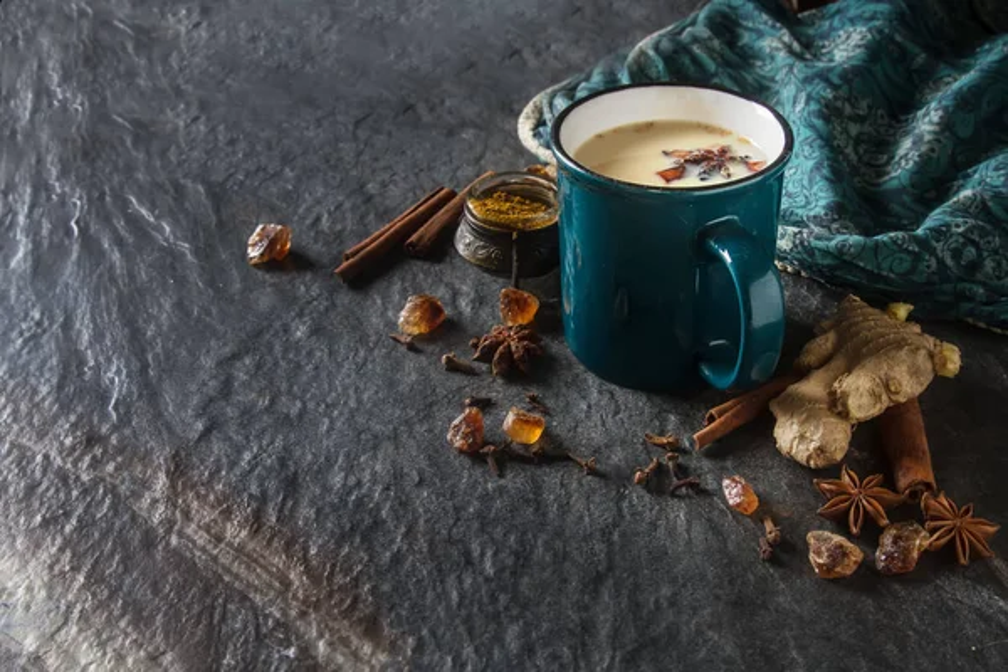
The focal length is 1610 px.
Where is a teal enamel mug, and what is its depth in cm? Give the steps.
Pixel: (672, 249)
Endpoints: (656, 84), (682, 390)
Apparent span = √((682 − 656)² + (390 − 84)²) = 307 px
Physical span ≈ 10.5 cm
Distance from the camera = focal length × physical span / apparent span = 1610 × 10.5 / 307 = 55.1 cm
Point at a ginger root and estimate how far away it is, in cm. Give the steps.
Pixel: (854, 378)
Endpoints: (777, 442), (919, 326)
Apparent span = √((919 − 777)² + (442 − 326)²) = 183 px
Physical span ≈ 6.4 cm
Distance from the camera = focal length × physical span / apparent span = 1610 × 6.4 / 183 = 56.3 cm
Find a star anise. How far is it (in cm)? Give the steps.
Pixel: (857, 499)
Endpoints: (815, 486), (901, 503)
Apparent span = √((901 − 815)² + (503 − 486)²) = 88 px
Physical span ≈ 2.9 cm
Distance from the camera = focal length × physical span / apparent span = 1610 × 2.9 / 88 = 53.1 cm
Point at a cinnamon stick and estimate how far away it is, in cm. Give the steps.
Pixel: (392, 236)
Endpoints: (340, 278), (452, 190)
Apparent span = √((452 − 340)² + (278 − 190)²) = 142 px
Physical span ≈ 5.9 cm
Distance from the camera = focal length × physical span / apparent span = 1610 × 5.9 / 142 = 66.9 cm
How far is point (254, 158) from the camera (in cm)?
74.0
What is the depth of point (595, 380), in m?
0.59
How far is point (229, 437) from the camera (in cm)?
57.4
